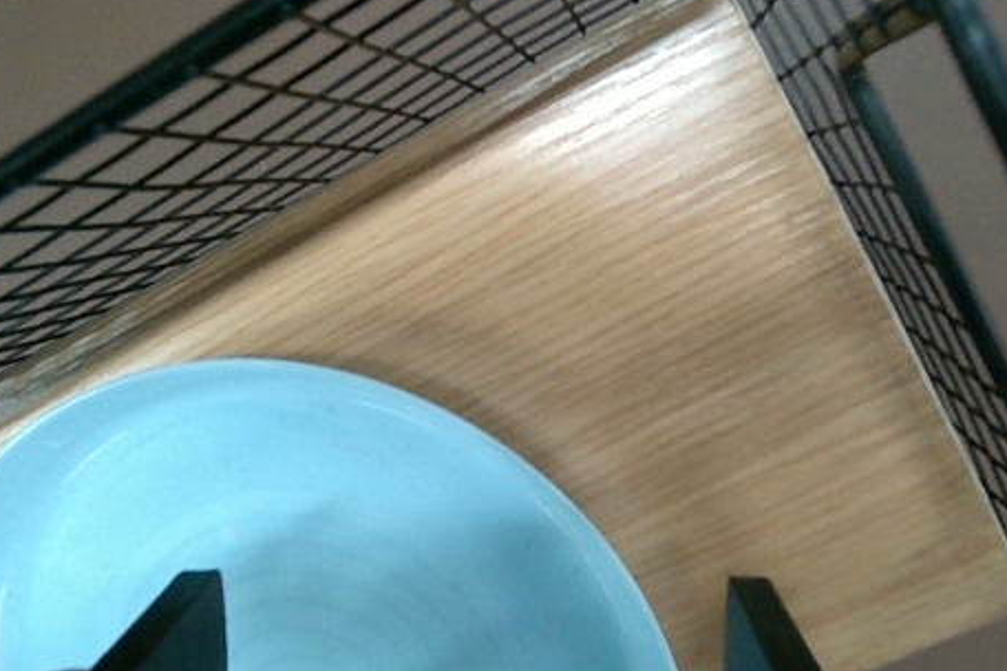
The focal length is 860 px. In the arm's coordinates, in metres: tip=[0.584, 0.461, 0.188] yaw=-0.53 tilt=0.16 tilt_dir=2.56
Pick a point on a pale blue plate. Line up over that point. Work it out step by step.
Pale blue plate: at (449, 650)
Where the gripper would land: (507, 547)
Offset right in the picture ~ -0.014 m
Offset up in the picture ~ -0.026 m
Picture right, in the arm's axes = (cos(yaw), sin(yaw)) = (cos(-0.53), sin(-0.53)) = (0.863, -0.506)
Picture up, in the arm's axes = (-sin(yaw), cos(yaw)) = (0.506, 0.863)
Move = offset right * picture right + offset up * picture up = -0.014 * (0.863, -0.506) + (-0.026) * (0.506, 0.863) = (-0.025, -0.015) m
New position = tip + move = (0.584, 0.461) + (-0.025, -0.015) = (0.559, 0.446) m
Distance to move = sqrt((-0.025)**2 + (-0.015)**2) = 0.029 m
Lined up before moving (within 0.02 m)? 0.029 >= 0.02, so no
